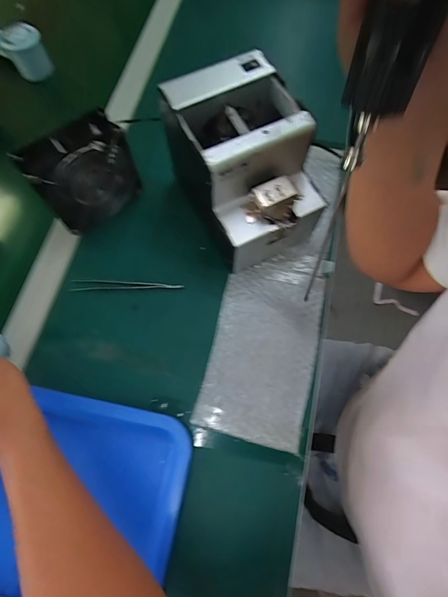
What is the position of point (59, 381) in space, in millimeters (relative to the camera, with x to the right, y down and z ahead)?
(-192, 97, 381)

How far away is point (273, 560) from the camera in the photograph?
1.107ft

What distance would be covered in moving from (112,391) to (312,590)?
421 mm

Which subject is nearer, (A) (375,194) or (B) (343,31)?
(B) (343,31)

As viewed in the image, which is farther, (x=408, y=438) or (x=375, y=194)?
(x=408, y=438)

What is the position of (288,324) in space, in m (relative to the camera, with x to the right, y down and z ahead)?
(0.079, 0.033, 0.402)

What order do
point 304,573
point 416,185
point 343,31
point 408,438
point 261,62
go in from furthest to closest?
point 304,573 > point 261,62 > point 408,438 > point 416,185 > point 343,31

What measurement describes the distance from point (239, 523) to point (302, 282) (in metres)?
0.291

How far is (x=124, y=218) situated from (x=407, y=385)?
409 mm

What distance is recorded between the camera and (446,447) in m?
0.233

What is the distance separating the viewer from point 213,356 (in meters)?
0.393

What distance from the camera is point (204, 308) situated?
428 millimetres

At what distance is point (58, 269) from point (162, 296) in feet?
0.493

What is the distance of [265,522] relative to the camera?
0.349 metres

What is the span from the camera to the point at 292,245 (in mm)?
440

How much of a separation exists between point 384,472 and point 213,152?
336 millimetres

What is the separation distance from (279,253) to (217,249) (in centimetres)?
8.4

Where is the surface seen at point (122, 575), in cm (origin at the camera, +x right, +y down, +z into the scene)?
(-7.5, 20.6, 24.0)

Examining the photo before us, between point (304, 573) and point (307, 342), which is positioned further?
point (304, 573)

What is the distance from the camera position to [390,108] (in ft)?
0.548

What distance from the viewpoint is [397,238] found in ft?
0.963

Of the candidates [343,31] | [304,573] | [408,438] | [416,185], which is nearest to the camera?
[343,31]

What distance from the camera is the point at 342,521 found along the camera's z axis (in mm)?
423
